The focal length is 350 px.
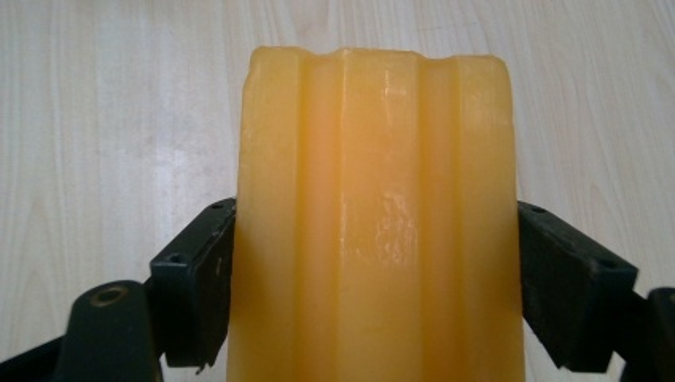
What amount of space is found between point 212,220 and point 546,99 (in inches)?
9.82

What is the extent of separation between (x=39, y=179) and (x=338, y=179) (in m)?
0.225

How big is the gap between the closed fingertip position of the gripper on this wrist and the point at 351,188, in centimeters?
3.4

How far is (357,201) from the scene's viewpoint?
0.259 ft

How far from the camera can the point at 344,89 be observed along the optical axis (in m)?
0.082

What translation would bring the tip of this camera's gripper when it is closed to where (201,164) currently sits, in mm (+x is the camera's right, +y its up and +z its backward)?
(-95, 23, -106)

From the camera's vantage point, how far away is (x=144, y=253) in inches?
8.20

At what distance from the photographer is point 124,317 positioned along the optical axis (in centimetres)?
5.7

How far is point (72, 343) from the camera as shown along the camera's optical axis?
0.169 feet

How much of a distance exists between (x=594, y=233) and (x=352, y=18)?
220 mm

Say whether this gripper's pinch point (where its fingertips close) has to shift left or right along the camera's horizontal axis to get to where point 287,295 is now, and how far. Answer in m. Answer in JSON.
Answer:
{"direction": "left", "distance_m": 0.020}

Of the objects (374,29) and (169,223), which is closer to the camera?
(169,223)

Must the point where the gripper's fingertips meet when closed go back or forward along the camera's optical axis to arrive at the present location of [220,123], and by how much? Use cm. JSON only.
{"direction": "forward", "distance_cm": 11.1}

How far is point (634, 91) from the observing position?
24.8 cm

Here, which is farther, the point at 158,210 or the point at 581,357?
the point at 158,210

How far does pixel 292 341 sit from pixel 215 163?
0.165 meters

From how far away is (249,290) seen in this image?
8.0 centimetres

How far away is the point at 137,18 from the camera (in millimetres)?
231

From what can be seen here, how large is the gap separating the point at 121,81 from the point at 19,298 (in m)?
0.142

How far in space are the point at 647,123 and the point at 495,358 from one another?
0.868 ft

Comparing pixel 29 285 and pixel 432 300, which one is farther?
pixel 29 285

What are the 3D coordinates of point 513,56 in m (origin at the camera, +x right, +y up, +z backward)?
(0.126, 0.096, -0.245)

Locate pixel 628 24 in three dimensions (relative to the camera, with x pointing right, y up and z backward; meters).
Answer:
(0.217, 0.124, -0.256)

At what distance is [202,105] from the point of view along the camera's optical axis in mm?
225

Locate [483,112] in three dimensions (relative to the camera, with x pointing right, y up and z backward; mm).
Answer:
(35, 19, -83)
